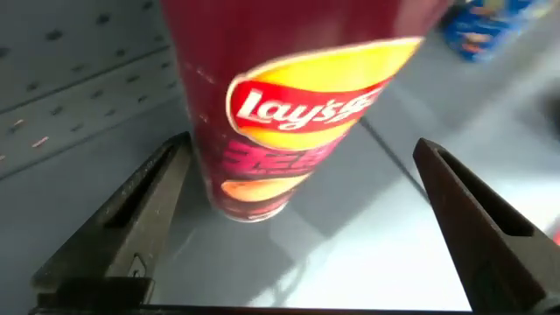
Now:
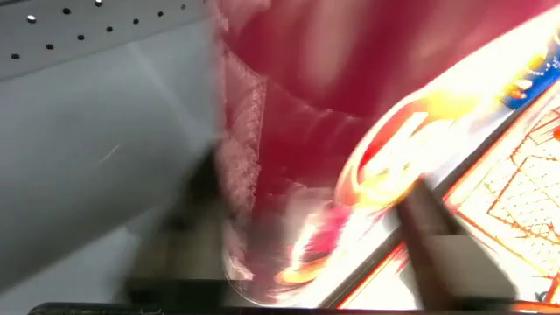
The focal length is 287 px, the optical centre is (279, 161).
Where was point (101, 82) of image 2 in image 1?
hidden
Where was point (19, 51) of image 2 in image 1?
[82, 125]
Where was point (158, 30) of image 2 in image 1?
hidden
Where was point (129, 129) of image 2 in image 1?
[205, 217]
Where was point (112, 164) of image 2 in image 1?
[192, 264]
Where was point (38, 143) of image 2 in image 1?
hidden
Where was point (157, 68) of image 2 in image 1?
hidden
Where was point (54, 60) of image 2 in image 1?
[115, 127]
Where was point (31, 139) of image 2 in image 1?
hidden
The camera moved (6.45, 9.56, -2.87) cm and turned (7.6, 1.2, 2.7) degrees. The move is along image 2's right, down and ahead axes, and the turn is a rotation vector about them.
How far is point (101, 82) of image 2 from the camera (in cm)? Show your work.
Match in image 1: hidden, so can't triangulate
Depth by eye ≈ 24.4 cm
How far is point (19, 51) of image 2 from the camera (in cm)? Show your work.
Match in image 1: (82, 125)
Lens distortion: small
With the camera's turn undone = (82, 125) rotated by (-7.6, -1.2, -2.7) degrees = (74, 173)
Parallax in y = 173 - 51 = 122 px
Pixels from centre = 173 - 161 = 12 px
Depth = (focal length × move down - pixels from centre × move ahead) / parallax = (287 × 9.56 - 12 × (-2.87)) / 122 = (2743.72 - (-34.44)) / 122 = 2778.16 / 122 = 22.8 cm
